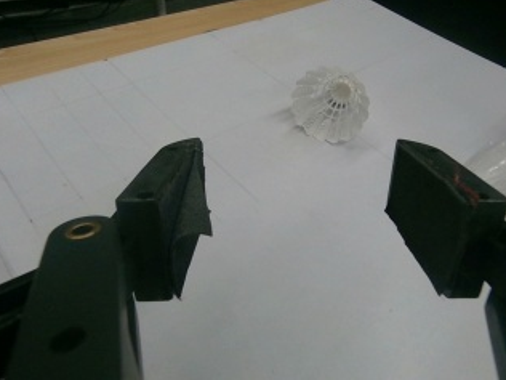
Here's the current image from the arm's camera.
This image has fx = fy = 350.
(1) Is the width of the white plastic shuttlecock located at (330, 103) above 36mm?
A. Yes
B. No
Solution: A
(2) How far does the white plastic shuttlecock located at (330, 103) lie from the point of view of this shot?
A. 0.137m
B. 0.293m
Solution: B
